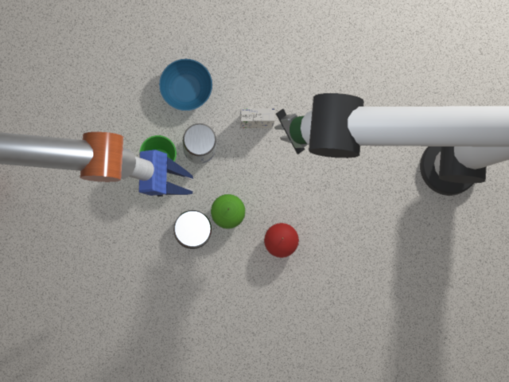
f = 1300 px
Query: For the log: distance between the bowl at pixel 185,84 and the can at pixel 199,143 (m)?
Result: about 0.19 meters
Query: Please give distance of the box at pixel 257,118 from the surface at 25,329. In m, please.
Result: about 0.69 meters
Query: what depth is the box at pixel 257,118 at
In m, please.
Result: about 2.89 meters
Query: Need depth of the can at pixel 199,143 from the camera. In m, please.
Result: about 2.85 meters
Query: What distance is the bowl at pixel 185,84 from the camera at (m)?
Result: about 2.97 meters
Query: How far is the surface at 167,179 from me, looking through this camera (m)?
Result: about 2.94 meters
